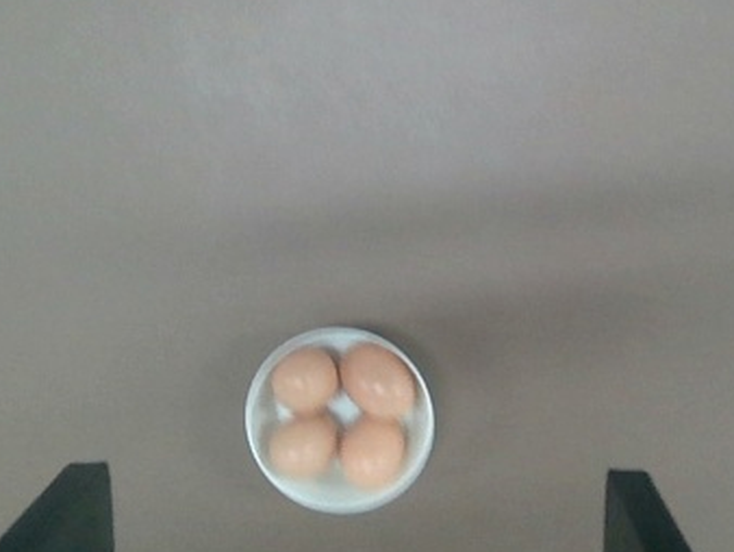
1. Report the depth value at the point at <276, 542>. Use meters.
approximately 0.623 meters
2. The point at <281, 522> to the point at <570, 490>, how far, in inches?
approximately 8.1 inches
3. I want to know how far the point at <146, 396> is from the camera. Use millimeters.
approximately 605 millimeters
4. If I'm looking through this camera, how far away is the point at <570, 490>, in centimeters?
approximately 60.5 centimeters
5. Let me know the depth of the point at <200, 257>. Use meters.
approximately 0.584 meters
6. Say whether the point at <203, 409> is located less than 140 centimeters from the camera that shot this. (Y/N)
Y
